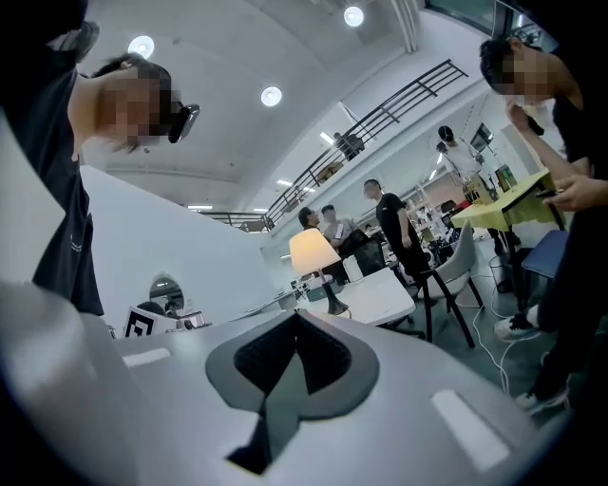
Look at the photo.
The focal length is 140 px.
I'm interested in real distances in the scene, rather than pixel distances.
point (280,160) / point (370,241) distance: 5.0 meters
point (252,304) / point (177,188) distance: 5.9 meters
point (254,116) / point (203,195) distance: 4.1 meters
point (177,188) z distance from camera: 4.6 meters
